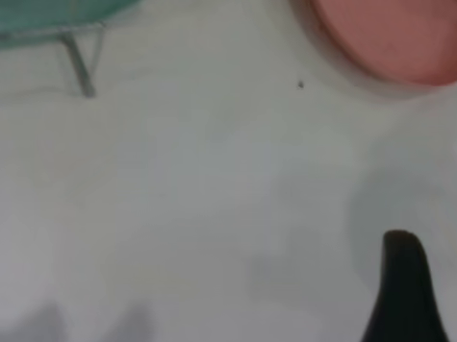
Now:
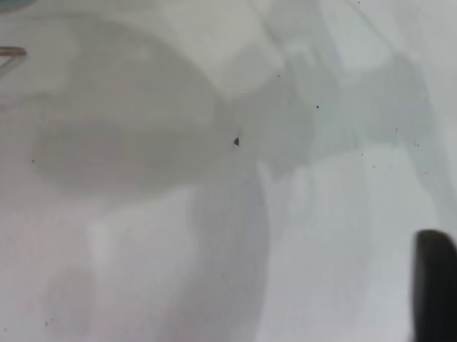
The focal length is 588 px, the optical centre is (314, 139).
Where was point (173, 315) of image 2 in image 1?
[270, 212]
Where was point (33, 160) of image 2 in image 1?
[158, 117]
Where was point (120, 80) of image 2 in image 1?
[207, 59]
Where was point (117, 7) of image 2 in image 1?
[198, 11]
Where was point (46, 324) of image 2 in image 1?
[182, 216]
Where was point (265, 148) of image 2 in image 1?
[328, 93]
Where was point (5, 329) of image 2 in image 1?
[156, 218]
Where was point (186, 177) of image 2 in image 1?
[265, 119]
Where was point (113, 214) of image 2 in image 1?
[215, 147]
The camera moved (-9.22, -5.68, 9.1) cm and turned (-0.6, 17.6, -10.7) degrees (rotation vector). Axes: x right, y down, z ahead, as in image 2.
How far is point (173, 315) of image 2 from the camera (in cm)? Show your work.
Match in image 1: (270, 212)
Lens distortion: small
Without the rotation = (270, 212) rotated by (0.6, -17.6, 10.7) degrees = (65, 183)
Disparity in y = 183 - 315 = -132 px
Pixels from centre = 183 - 139 = 44 px
Depth = (focal length * move down - pixels from centre * move ahead) / disparity = (588 * (-5.68) - 44 * 9.1) / (-132) = (-3339.84 - 400.4) / (-132) = -3740.24 / (-132) = 28.3 cm
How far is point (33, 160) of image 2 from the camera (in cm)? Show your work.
Match in image 1: (158, 117)
Lens distortion: small
Without the rotation = (158, 117) rotated by (0.6, -17.6, 10.7) degrees = (-50, 56)
Disparity in y = 56 - 160 = -104 px
Pixels from centre = 56 - 139 = -83 px
Depth = (focal length * move down - pixels from centre * move ahead) / disparity = (588 * (-5.68) - (-83) * 9.1) / (-104) = (-3339.84 - (-755.3)) / (-104) = -2584.54 / (-104) = 24.9 cm
